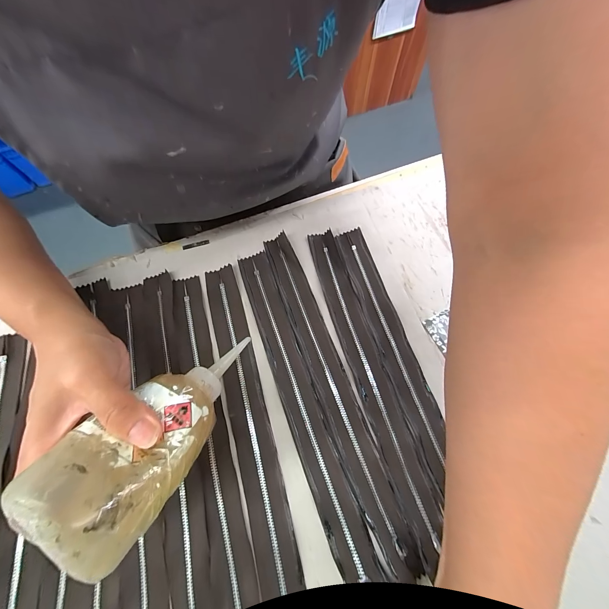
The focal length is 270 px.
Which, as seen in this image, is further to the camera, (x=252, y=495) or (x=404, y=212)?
(x=404, y=212)

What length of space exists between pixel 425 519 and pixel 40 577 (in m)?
0.289

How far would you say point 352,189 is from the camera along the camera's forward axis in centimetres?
33.3

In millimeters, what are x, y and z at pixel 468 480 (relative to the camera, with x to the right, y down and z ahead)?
(83, 89, 136)

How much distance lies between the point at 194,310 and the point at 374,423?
0.204 meters

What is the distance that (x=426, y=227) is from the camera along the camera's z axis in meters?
0.316

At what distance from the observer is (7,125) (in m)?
0.154

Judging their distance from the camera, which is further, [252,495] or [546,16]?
[252,495]

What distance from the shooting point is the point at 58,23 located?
0.117 metres

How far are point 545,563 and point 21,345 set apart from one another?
40.0 centimetres

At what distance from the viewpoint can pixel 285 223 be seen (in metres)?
0.313

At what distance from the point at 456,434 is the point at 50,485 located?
20.5 centimetres

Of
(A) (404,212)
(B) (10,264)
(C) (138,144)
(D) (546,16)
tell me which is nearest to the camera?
(D) (546,16)

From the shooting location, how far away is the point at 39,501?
0.119m

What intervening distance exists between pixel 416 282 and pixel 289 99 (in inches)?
8.13

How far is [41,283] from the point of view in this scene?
20.1cm

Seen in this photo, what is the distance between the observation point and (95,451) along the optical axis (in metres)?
0.144

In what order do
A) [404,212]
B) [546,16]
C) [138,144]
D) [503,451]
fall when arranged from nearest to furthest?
[546,16]
[503,451]
[138,144]
[404,212]

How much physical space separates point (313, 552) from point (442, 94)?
1.011 feet

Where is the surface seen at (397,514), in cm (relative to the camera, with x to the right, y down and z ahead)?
(7.4, 16.7, 21.3)

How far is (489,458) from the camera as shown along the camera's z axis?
0.412 ft

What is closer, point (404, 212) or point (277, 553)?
point (277, 553)

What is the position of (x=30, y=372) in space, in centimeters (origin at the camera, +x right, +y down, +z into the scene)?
(-25.1, 6.2, 24.6)
